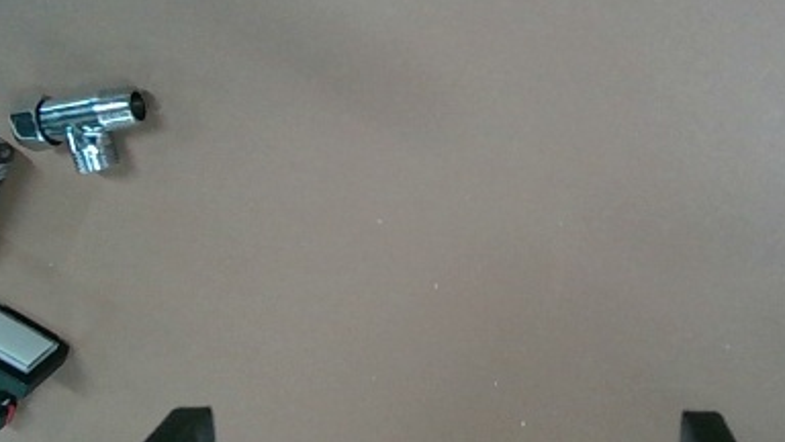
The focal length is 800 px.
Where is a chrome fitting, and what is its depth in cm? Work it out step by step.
Location: (84, 121)
Endpoints: (77, 100), (84, 173)
Span in the image = sqrt((84 - 77)^2 + (173 - 100)^2) = 73 px
Real span: about 3.5 cm
Depth = focal length * real span / span in the image = 800 * 3.5 / 73 = 38.4 cm
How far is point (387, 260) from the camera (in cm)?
39.2
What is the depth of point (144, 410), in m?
0.419
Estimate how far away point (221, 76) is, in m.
0.379
